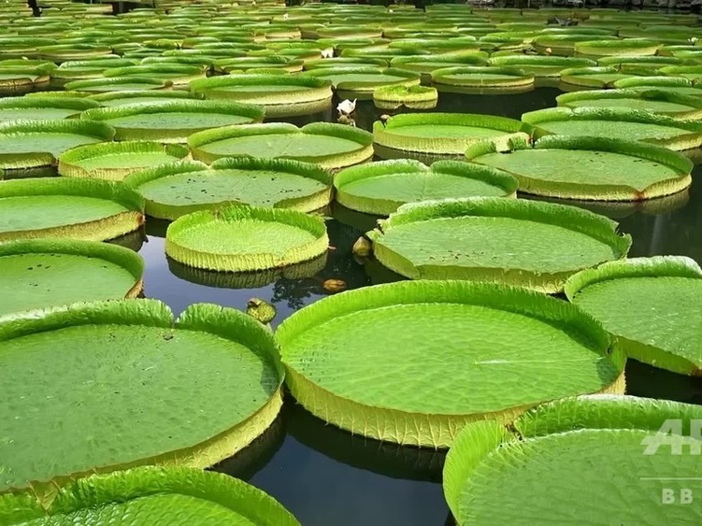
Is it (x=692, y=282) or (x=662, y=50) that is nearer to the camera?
(x=692, y=282)

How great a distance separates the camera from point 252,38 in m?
10.5

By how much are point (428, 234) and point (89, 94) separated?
14.1 ft

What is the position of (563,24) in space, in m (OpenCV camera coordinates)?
(3.55, -3.98, 12.04)

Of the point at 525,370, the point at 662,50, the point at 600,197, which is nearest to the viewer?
the point at 525,370

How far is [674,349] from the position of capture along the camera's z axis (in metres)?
2.04

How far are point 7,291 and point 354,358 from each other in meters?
1.28

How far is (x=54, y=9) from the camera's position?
54.5 ft

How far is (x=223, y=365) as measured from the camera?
77.7 inches

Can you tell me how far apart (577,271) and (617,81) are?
175 inches

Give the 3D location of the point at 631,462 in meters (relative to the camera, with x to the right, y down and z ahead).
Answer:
(0.61, 0.44, 1.57)

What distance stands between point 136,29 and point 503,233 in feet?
33.5

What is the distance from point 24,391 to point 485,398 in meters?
1.17

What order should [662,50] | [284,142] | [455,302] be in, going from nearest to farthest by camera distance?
1. [455,302]
2. [284,142]
3. [662,50]

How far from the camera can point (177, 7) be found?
18.3 meters

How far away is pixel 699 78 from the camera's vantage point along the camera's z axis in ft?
21.0

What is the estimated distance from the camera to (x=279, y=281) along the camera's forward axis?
2810mm

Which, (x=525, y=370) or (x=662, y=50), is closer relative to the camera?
(x=525, y=370)

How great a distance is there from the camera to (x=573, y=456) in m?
1.58

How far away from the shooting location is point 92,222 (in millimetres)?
3024

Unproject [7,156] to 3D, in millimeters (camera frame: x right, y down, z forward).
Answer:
(-1961, -608, 4143)

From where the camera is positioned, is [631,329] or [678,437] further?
[631,329]

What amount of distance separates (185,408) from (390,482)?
53 cm
